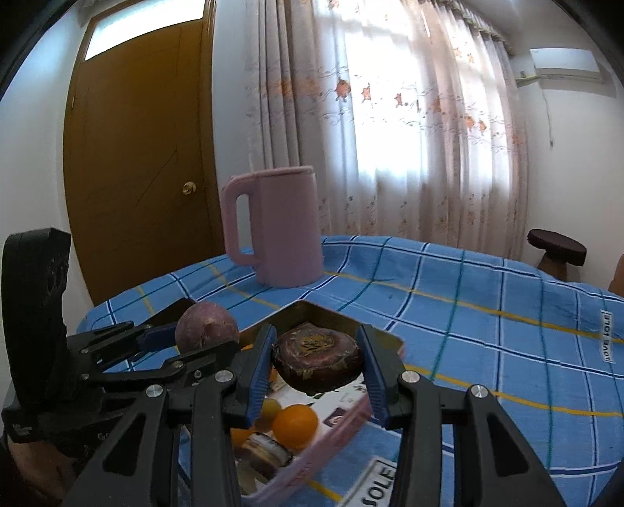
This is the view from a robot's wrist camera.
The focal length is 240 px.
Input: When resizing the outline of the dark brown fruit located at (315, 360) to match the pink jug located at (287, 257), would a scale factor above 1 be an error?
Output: no
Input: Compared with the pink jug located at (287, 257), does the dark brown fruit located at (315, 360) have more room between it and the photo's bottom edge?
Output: no
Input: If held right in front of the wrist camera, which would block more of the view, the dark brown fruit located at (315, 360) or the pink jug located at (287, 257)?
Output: the pink jug
